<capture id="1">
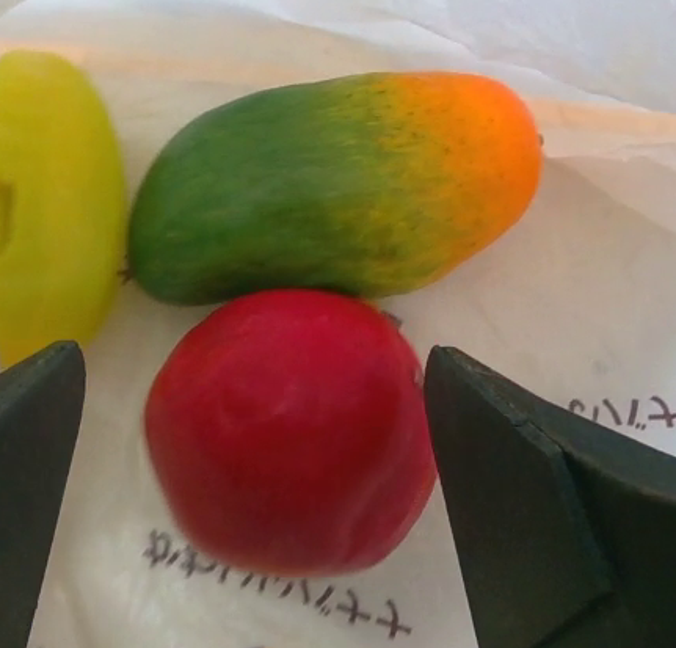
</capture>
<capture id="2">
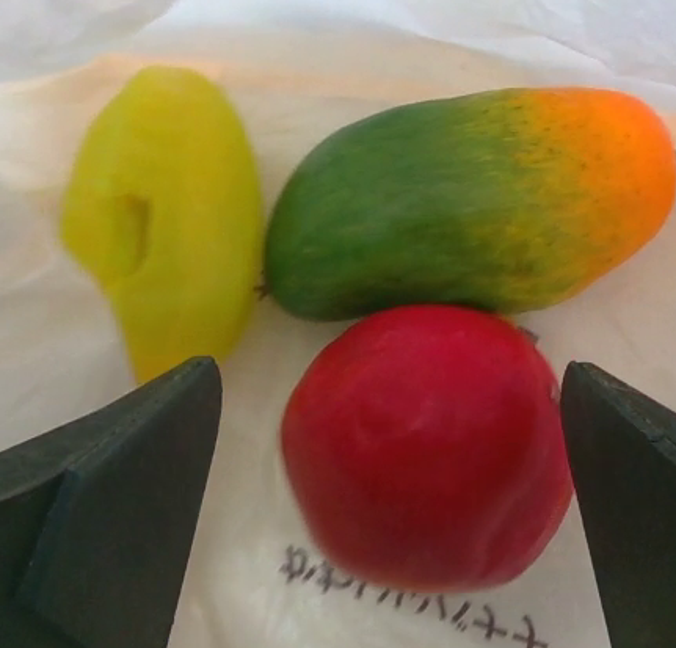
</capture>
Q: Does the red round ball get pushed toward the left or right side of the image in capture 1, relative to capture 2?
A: left
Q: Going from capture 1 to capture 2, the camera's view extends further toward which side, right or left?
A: left
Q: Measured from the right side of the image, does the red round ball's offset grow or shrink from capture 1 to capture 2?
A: shrink
